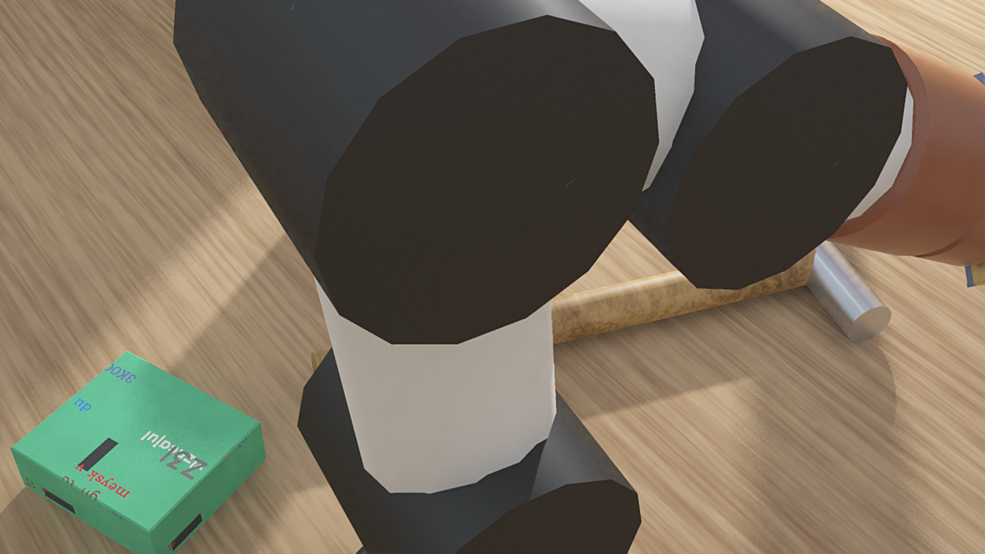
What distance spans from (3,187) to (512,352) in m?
0.510

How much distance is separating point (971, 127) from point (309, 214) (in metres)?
0.255

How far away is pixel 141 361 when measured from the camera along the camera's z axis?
1.845 feet

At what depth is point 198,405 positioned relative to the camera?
1.780ft

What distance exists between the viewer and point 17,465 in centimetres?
52.8

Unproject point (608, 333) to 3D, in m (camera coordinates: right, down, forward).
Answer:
(0.065, 0.032, 0.629)

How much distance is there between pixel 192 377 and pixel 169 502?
0.106 meters

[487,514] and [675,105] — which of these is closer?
[675,105]

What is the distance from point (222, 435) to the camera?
20.85 inches

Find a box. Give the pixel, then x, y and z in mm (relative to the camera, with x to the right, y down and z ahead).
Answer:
(141, 455), at (-161, 82, 519)

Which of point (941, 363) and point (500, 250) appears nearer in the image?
point (500, 250)

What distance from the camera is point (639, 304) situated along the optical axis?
617 mm

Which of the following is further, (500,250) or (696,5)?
(696,5)

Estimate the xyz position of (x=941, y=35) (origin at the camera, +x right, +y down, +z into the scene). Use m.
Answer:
(0.351, -0.189, 0.885)

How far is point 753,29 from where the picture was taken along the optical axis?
299 millimetres

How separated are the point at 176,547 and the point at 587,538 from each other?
232 millimetres

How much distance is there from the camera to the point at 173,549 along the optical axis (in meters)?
0.512

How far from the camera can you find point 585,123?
0.245m
